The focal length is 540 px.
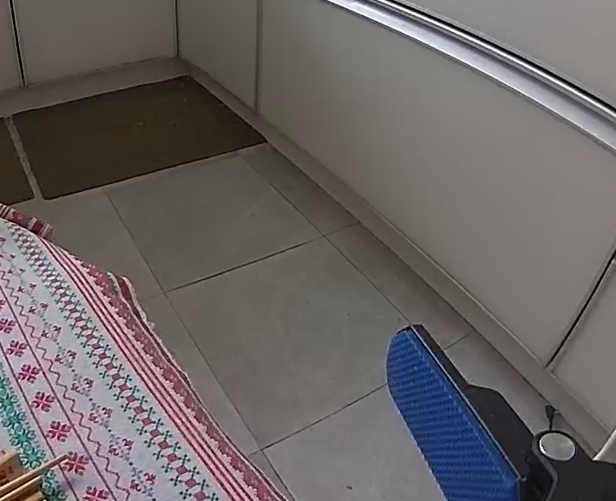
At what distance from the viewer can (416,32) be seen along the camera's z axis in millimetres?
642

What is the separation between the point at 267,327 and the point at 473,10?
0.50 meters

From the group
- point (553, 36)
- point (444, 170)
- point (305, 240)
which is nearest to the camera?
point (553, 36)

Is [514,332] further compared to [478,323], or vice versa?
[478,323]

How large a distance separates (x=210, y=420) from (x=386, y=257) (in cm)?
58.4

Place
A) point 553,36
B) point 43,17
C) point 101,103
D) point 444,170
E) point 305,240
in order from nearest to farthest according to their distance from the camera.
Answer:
1. point 553,36
2. point 444,170
3. point 305,240
4. point 43,17
5. point 101,103

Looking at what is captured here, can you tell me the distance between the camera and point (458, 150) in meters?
0.66

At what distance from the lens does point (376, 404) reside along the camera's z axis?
683 mm

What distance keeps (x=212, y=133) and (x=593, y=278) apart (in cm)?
86.4

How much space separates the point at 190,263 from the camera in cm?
83.7

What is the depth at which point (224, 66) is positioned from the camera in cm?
110.3

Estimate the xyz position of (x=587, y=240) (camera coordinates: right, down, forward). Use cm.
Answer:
(31.4, -0.1, 53.5)

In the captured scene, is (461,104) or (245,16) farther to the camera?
(245,16)

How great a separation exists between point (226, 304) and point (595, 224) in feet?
1.69

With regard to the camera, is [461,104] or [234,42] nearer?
[461,104]

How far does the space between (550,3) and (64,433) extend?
577 millimetres

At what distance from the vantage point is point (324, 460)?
61.5cm

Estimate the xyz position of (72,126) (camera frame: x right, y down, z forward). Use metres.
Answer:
(-0.537, -0.284, 1.121)

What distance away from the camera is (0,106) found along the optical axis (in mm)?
1073

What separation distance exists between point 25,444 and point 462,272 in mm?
585

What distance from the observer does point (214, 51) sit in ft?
3.65

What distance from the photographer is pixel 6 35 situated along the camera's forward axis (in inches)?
38.28

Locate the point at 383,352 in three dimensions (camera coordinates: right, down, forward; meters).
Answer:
(0.110, 0.144, 0.752)
